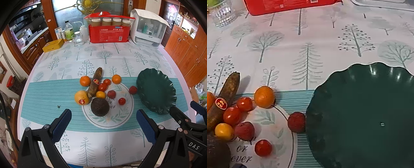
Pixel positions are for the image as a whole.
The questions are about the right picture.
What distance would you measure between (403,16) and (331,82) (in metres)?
0.362

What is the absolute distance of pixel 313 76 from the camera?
399 millimetres

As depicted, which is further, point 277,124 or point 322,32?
point 322,32

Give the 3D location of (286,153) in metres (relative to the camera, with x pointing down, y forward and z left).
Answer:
(0.110, 0.300, 0.040)

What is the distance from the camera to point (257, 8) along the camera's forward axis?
577 millimetres

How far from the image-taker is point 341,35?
47.9cm

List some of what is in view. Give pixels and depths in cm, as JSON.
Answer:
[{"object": "empty dark green scalloped plate", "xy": [377, 127], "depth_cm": 30.2}]

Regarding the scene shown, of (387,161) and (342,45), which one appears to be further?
(342,45)

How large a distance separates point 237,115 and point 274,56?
0.174m

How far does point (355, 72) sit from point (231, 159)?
26.9 cm

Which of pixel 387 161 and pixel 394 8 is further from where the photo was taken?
pixel 394 8

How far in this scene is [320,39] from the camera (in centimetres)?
48.0

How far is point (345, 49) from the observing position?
443 mm

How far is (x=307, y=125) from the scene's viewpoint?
300mm

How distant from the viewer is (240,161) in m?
0.297

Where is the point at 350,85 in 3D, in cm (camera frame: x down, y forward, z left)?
(0.1, 35.6, -7.4)

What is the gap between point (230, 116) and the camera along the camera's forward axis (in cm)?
33.1

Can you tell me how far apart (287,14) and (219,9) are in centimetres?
23.4
